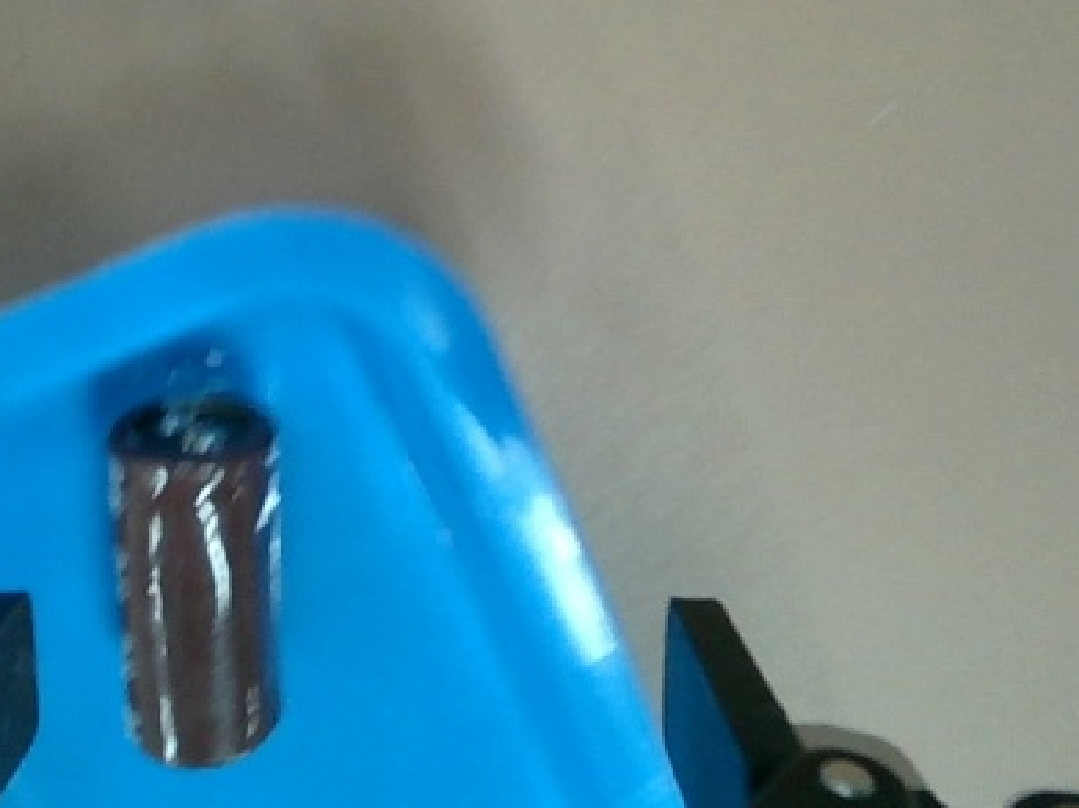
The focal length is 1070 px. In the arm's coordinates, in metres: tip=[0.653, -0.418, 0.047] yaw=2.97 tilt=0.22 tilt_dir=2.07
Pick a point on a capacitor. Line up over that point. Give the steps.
Capacitor: pixel (194, 583)
Going straight down, the gripper lands at: (331, 507)
Offset right in the picture ≈ -0.024 m
Offset up in the picture ≈ 0.008 m (measured parallel to the ground, though from here the point appears below the landing spot)
Picture right, in the arm's axes = (cos(yaw), sin(yaw)) = (cos(2.97), sin(2.97)) = (-0.985, 0.171)
Picture up, in the arm's axes = (-sin(yaw), cos(yaw)) = (-0.171, -0.985)
Move = offset right × picture right + offset up × picture up = -0.024 × (-0.985, 0.171) + 0.008 × (-0.171, -0.985) = (0.022, -0.012) m
Goal = tip + move = (0.653, -0.418) + (0.022, -0.012) = (0.675, -0.430) m
Length of the move = √(0.022² + (-0.012)²) = 0.025 m
Lined up to begin with (within 0.02 m)? 0.025 ≥ 0.02, so no
